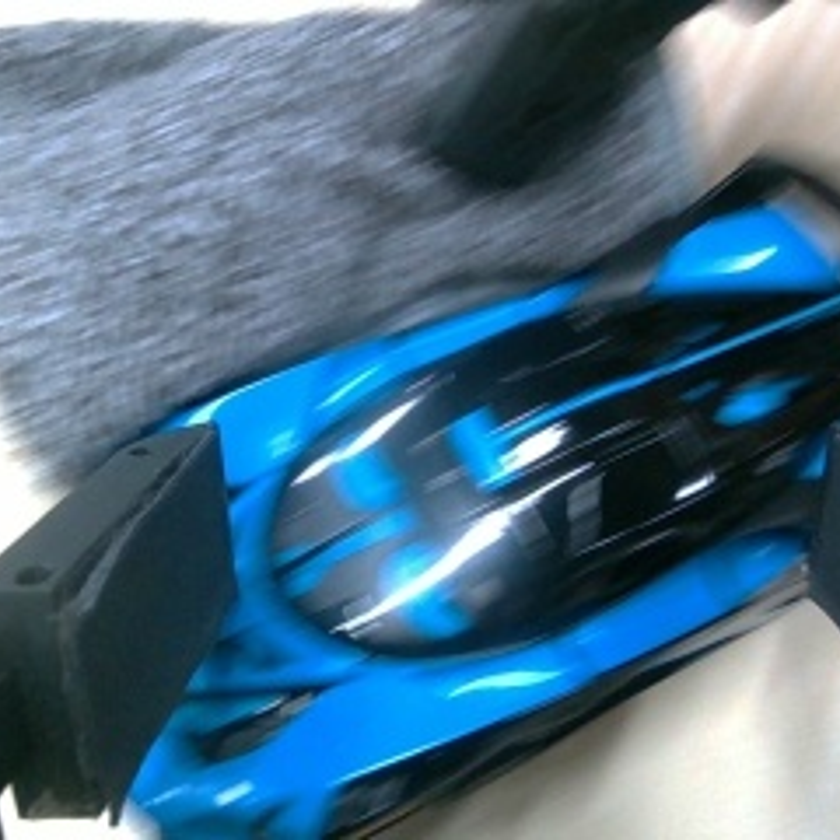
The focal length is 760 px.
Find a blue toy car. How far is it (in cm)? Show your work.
Location: (523, 477)
Opposite edges: (459, 320), (635, 687)
Size in the image = √((635 - 459)² + (687 - 320)²) = 407 px
Physical size ≈ 6.0 cm
Depth = focal length × physical size / size in the image = 760 × 6.0 / 407 = 11.2 cm
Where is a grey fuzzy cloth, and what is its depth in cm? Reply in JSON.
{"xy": [208, 222], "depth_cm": 13.9}
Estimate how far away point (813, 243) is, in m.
0.130
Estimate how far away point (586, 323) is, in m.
0.117
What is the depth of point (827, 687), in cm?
12.0
